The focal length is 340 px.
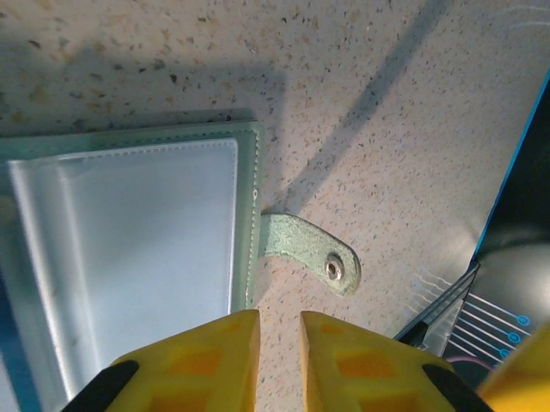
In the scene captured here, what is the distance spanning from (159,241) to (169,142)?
0.03m

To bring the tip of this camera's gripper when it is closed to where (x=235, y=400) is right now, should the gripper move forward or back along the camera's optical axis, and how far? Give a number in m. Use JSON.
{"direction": "back", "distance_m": 0.038}

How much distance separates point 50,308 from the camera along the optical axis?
0.09 metres

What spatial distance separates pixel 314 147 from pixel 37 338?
12.2 centimetres

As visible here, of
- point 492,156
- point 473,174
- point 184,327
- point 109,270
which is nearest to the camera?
point 109,270

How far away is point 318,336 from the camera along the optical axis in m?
0.07

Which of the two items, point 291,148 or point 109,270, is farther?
point 291,148

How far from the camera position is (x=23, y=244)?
78 mm

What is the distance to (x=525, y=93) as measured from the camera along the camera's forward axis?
377 mm

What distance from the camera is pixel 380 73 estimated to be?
0.17m

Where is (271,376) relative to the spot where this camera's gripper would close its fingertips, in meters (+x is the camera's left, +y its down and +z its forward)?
(0.003, 0.072, 0.114)

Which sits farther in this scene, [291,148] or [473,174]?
[473,174]

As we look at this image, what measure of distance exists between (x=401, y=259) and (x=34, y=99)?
0.28 meters

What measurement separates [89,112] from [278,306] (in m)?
0.14

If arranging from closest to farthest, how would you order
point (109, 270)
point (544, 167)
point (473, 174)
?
point (109, 270), point (473, 174), point (544, 167)

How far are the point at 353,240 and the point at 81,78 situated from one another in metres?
0.17

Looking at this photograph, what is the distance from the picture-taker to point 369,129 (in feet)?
0.59

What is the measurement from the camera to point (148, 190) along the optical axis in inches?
3.80

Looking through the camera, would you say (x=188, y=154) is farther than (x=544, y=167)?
No

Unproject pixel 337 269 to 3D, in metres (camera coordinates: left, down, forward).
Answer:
(-0.024, 0.024, 0.128)

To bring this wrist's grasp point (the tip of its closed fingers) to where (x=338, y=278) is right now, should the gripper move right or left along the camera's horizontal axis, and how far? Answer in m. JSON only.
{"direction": "right", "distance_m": 0.023}

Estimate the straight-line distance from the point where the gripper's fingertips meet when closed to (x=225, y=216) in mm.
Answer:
45

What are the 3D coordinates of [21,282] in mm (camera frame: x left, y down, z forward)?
(62, 19, 81)

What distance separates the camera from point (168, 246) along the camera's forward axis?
0.355 feet

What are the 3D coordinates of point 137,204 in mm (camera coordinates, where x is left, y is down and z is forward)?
(39, 0, 96)

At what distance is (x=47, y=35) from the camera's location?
0.07 m

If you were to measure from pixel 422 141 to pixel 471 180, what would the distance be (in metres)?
0.16
